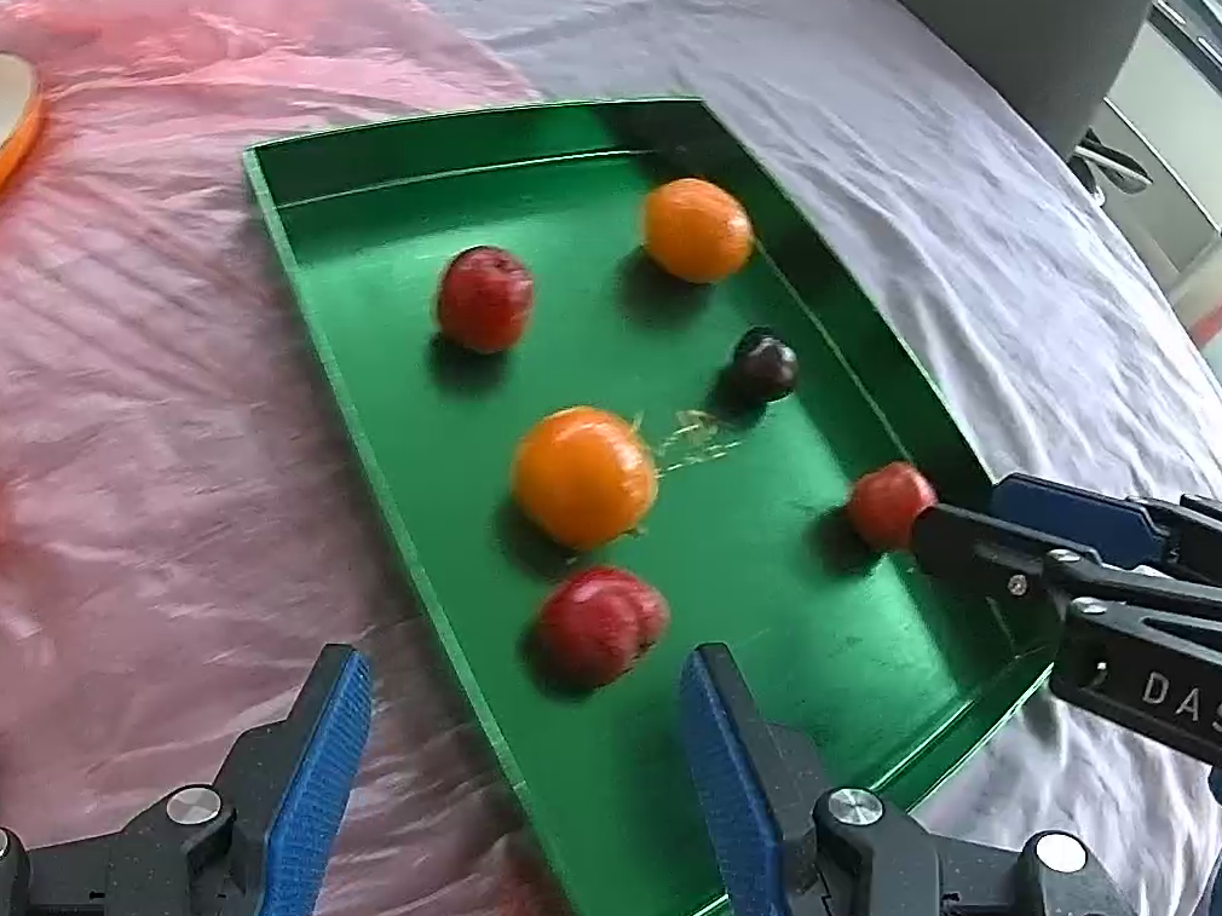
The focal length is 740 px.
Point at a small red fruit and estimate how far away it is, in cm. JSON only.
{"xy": [484, 300], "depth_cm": 23.5}
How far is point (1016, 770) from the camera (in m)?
0.22
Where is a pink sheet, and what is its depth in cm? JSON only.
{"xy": [107, 345], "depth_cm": 22.9}
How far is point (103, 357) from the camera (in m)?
0.23
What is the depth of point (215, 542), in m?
0.21
